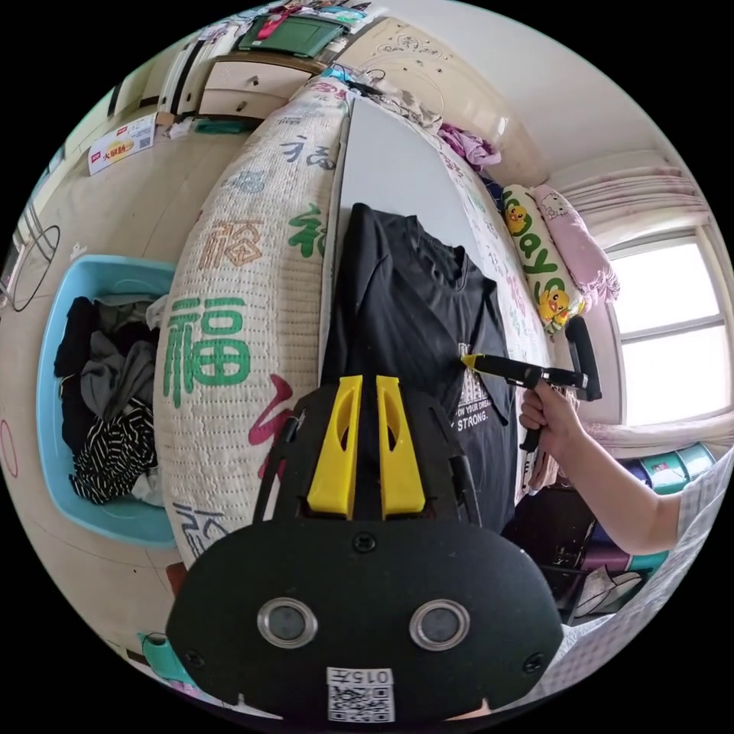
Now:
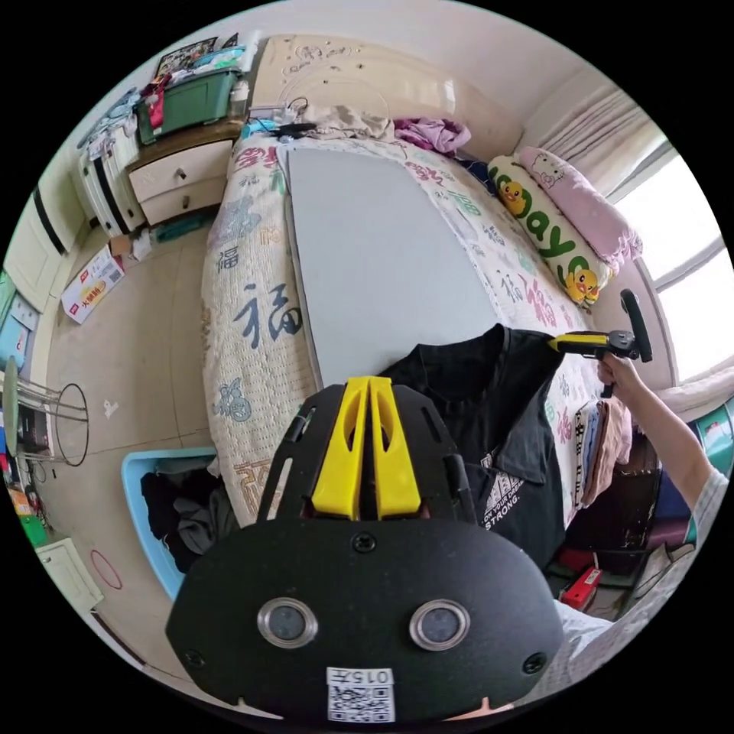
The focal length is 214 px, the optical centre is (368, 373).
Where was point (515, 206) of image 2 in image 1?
[515, 226]
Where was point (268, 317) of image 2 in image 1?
[309, 155]
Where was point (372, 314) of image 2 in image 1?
[391, 191]
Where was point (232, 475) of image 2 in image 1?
[206, 228]
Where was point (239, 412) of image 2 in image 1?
[251, 188]
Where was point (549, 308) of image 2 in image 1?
[522, 302]
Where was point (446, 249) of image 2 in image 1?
[453, 204]
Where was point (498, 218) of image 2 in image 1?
[498, 225]
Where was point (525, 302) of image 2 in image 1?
[504, 280]
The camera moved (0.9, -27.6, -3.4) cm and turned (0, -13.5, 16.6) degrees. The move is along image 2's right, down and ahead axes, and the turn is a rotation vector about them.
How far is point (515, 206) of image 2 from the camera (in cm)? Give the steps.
Match in image 1: (515, 226)
Lens distortion: too large to triangulate
Depth by eye ≈ 83.4 cm
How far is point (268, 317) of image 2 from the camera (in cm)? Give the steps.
Match in image 1: (309, 155)
Lens distortion: too large to triangulate
Depth by eye ≈ 33.2 cm
